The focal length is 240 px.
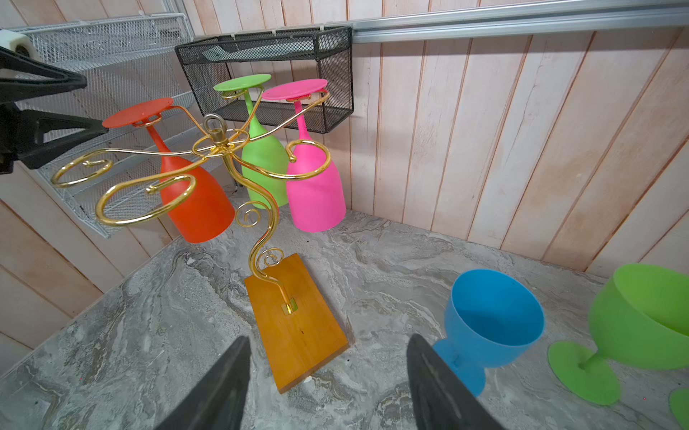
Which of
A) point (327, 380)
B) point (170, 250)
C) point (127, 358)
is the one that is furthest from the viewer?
point (170, 250)

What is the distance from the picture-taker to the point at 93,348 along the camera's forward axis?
1.442ft

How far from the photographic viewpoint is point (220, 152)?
23.2 cm

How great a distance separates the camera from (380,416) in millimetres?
322

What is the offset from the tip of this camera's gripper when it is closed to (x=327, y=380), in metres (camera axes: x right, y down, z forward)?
(0.002, 0.188, 0.266)

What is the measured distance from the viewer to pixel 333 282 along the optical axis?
1.593ft

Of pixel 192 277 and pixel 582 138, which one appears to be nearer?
pixel 582 138

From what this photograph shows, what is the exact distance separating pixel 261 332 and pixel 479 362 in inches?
12.38

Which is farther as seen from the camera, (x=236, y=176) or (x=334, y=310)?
(x=334, y=310)

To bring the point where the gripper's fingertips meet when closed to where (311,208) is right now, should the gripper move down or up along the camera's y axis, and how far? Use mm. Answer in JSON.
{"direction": "up", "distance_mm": 54}

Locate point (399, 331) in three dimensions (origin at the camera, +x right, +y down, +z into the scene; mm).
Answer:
(120, 189, 399)

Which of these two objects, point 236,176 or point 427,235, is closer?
point 236,176

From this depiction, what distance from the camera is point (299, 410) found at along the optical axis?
337 mm

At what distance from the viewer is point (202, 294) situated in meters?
0.500

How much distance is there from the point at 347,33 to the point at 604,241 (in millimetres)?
560

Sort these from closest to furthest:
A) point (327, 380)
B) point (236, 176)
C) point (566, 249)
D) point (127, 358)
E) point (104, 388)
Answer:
point (236, 176), point (327, 380), point (104, 388), point (127, 358), point (566, 249)

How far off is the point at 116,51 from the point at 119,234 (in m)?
0.388

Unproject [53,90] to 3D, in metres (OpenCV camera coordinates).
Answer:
(-0.259, -0.108, 0.227)

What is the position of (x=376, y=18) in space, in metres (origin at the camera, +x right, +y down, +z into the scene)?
(0.080, -0.295, 0.390)

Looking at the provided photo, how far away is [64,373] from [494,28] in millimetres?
837

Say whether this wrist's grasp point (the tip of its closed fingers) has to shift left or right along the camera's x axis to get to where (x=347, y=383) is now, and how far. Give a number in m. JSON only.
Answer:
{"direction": "right", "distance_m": 0.031}

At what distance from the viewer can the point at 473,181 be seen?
0.479 meters

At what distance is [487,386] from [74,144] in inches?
23.05

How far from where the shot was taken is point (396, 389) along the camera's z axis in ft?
1.124

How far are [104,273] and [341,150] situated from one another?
0.641 metres

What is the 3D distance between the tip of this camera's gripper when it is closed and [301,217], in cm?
24.0

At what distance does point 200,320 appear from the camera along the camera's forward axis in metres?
0.456
